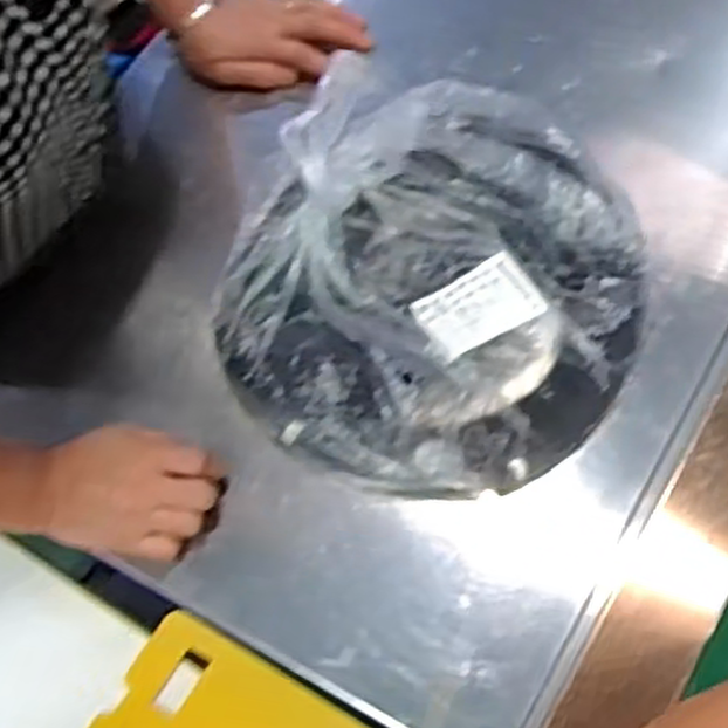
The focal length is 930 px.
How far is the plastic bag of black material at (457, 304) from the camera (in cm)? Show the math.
Edges: (519, 95), (361, 485)
Physical size ≈ 29.1 cm
Size in pixels = √((519 − 361)² + (485 − 95)²) = 421 px
Depth = focal length × physical size / size in pixels = 930 × 29.1 / 421 = 64.3 cm
